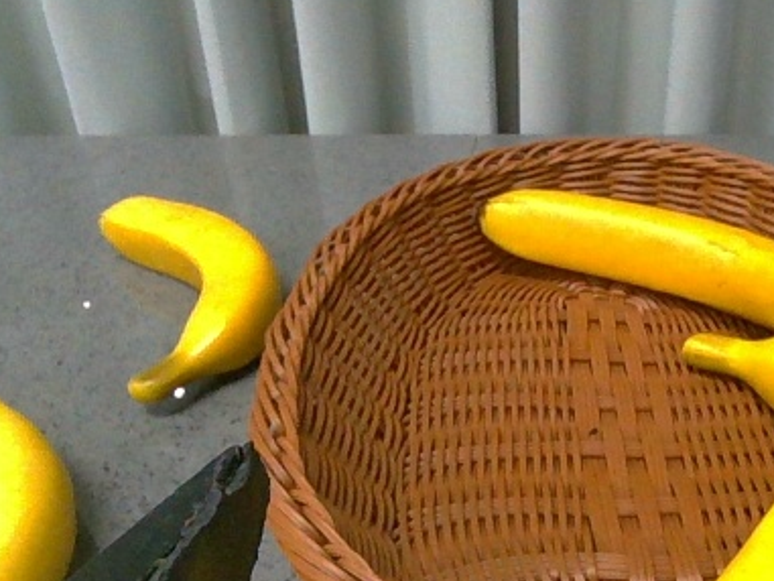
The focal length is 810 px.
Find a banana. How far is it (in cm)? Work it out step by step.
Pixel: (726, 267)
Endpoints: (656, 290), (679, 212)
Size in the image = √((679 - 656)² + (290 - 212)²) = 81 px
Real size ≈ 3.9 cm
Distance = focal length · real size / size in the image = 810 · 3.9 / 81 = 39.0 cm
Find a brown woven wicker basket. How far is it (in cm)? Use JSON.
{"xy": [517, 492], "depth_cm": 29.5}
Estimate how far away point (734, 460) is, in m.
0.31
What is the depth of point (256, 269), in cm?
39.8
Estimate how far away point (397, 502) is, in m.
0.29
